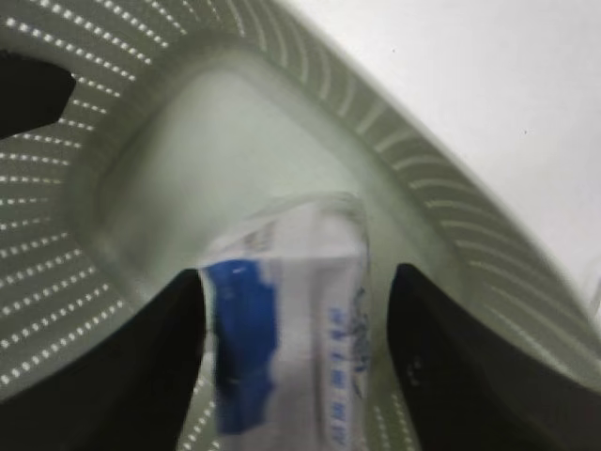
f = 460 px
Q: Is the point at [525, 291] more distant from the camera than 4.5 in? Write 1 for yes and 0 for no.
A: 1
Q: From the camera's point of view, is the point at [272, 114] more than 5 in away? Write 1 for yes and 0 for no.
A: 1
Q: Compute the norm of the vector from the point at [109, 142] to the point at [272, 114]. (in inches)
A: 3.3 in
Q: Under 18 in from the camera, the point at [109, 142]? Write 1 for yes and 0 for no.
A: 1
